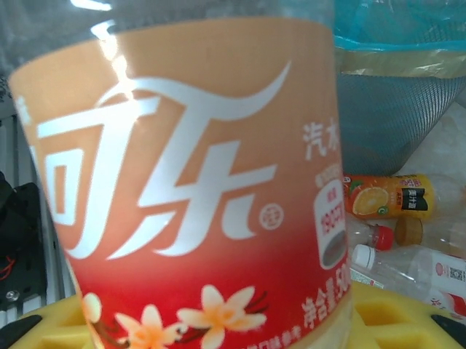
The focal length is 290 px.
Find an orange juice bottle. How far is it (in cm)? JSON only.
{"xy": [421, 196], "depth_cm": 36.0}
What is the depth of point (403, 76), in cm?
24.5
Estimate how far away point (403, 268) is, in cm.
31.8
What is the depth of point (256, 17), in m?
0.044
